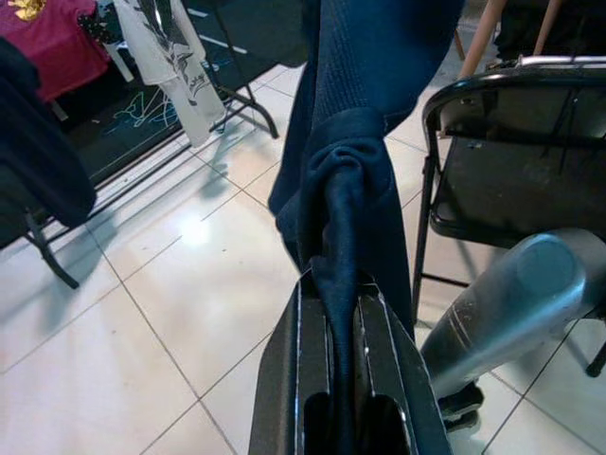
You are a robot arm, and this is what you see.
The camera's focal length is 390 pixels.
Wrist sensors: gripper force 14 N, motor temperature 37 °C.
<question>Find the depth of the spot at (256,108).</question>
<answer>151.4 centimeters</answer>
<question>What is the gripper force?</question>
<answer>14 N</answer>
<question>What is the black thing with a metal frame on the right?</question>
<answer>It is a folding chair.</answer>
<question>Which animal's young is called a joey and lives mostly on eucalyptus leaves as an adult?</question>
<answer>That animal is the koala.</answer>
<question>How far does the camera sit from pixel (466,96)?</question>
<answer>54.5 centimeters</answer>
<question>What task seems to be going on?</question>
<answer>Handling a dark blue cloth</answer>
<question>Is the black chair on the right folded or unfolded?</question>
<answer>The black chair is unfolded.</answer>
